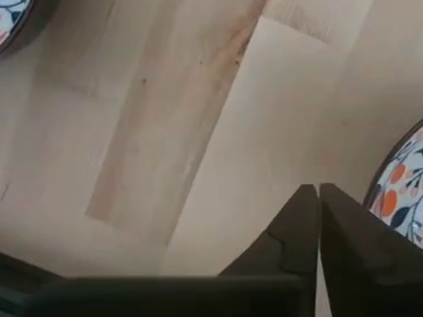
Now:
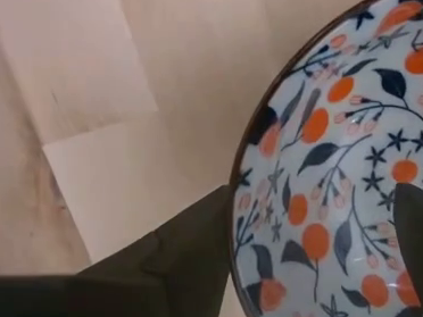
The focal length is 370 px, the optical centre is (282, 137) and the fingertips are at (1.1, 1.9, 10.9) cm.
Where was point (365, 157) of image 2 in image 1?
out of view
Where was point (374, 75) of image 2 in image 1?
out of view
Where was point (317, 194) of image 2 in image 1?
[409, 175]
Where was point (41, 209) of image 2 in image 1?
[221, 53]
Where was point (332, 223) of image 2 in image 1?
[401, 201]
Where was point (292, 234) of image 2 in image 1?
[387, 186]
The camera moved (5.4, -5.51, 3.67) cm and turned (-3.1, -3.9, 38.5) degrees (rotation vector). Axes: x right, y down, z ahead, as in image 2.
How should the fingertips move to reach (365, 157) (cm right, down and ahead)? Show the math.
Match in image 1: out of view, so can't triangulate
Estimated depth ≈ 13.3 cm
Right of the camera = (x - centre x) * depth / focal length = (365 - 282) * 13.3 / 370 = 3.0 cm
Down from the camera = (y - centre y) * depth / focal length = (157 - 137) * 13.3 / 370 = 0.7 cm
From the fingertips = (right, down, depth) - fingertips = (3.0, 0.7, 13.3) - (1.1, 1.9, 10.9) = (1.9, -1.2, 2.4) cm
Between the fingers? no
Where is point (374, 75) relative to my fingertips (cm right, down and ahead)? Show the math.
Match in image 1: out of view, so can't triangulate
Estimated depth ≈ 11.8 cm
Right of the camera = (x - centre x) * depth / focal length = (374 - 282) * 11.8 / 370 = 2.9 cm
Down from the camera = (y - centre y) * depth / focal length = (75 - 137) * 11.8 / 370 = -2.0 cm
From the fingertips = (right, down, depth) - fingertips = (2.9, -2.0, 11.8) - (1.1, 1.9, 10.9) = (1.8, -3.9, 0.9) cm
Between the fingers? no
